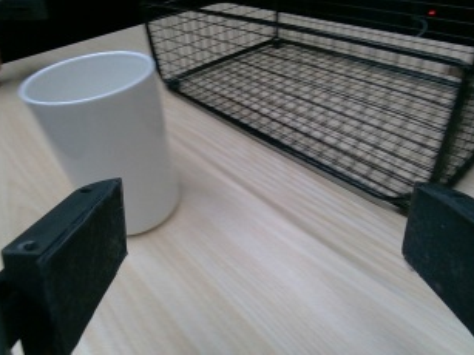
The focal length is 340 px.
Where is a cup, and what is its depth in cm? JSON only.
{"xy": [91, 99], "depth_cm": 15.9}
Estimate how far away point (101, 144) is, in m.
0.17
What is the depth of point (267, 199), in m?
0.25
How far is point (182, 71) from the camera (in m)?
0.45
